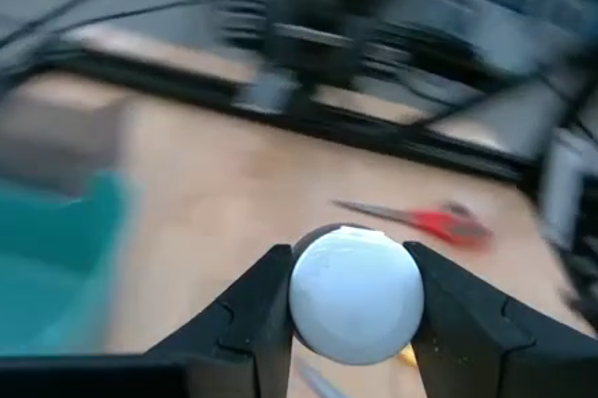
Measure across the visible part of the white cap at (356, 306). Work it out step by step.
Physical span ~ 2.7 cm
Endpoints: (356, 228), (356, 364)
Span in the image = 364 - 228 = 136 px
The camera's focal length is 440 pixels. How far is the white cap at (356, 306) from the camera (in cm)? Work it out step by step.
Distance from the camera = focal length * physical span / span in the image = 440 * 2.7 / 136 = 8.7 cm
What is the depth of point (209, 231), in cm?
45.4
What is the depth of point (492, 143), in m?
0.728
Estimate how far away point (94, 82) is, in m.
0.617
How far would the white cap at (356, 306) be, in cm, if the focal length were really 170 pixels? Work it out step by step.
Distance from the camera = focal length * physical span / span in the image = 170 * 2.7 / 136 = 3.4 cm
